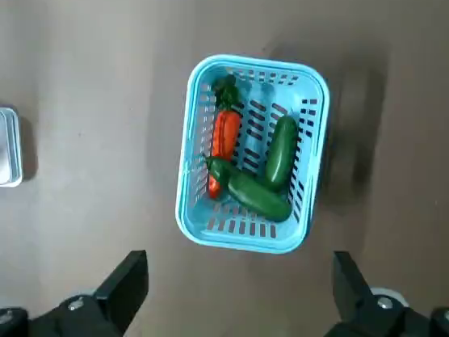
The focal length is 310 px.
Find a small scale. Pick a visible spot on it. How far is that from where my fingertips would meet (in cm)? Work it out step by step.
Where the fingertips would meet: at (242, 254), depth ≈ 15.6 cm
Small scale: at (11, 170), depth ≈ 57.2 cm
Forward = object depth − fingertip depth = 57.2 − 15.6 = 41.6 cm
Right of the fingertips ≈ -44.8 cm
Down from the fingertips ≈ -0.6 cm
Total distance = √(forward² + right² + down²) = √(41.6² + (-44.8)² + (-0.6)²) = 61.1 cm
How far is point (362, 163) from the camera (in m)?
0.601
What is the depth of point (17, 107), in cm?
58.4
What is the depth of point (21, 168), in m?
0.587
